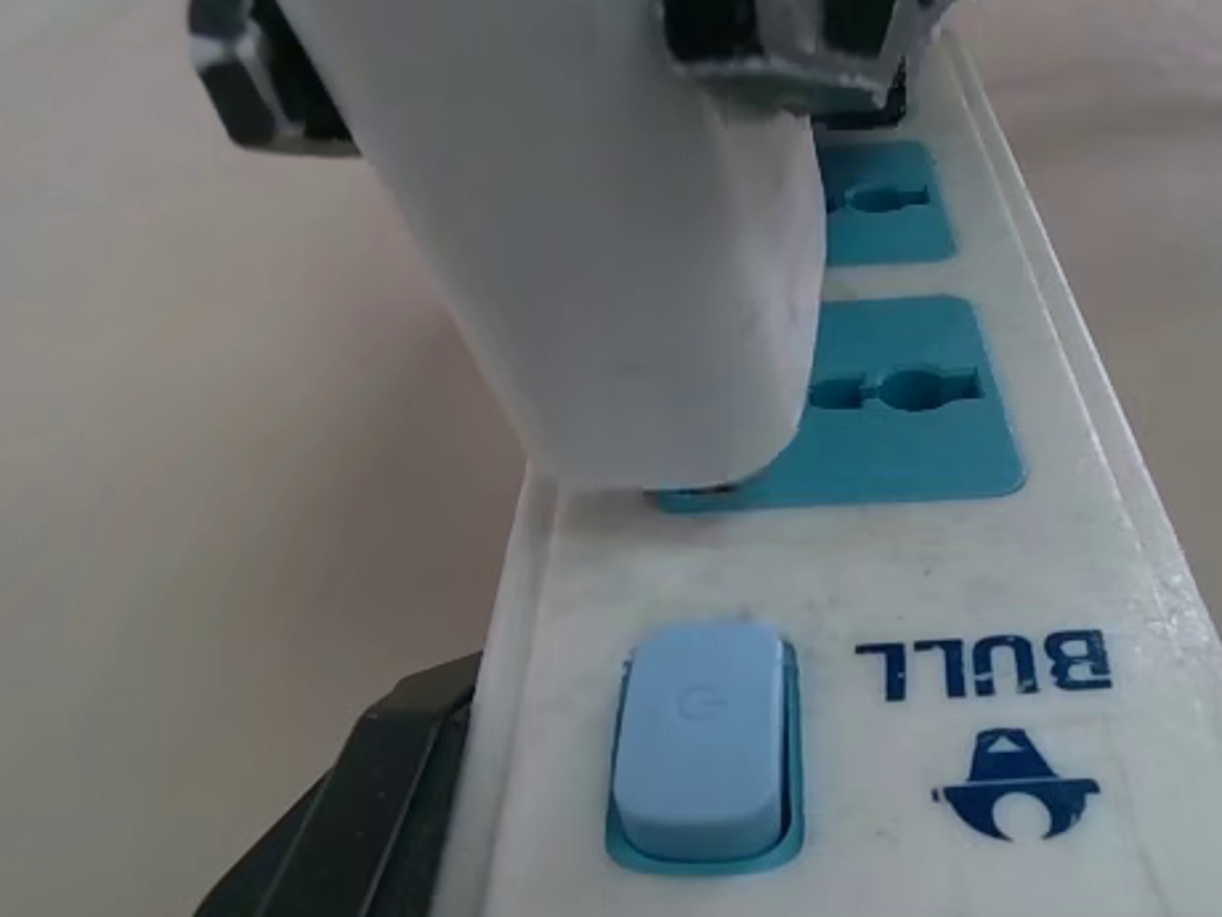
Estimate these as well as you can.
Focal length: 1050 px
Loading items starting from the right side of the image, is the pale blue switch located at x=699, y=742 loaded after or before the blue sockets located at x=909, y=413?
after

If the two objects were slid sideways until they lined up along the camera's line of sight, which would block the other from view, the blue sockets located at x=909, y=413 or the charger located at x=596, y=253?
the charger

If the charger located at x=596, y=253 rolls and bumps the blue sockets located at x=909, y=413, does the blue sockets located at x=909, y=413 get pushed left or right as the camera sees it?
right

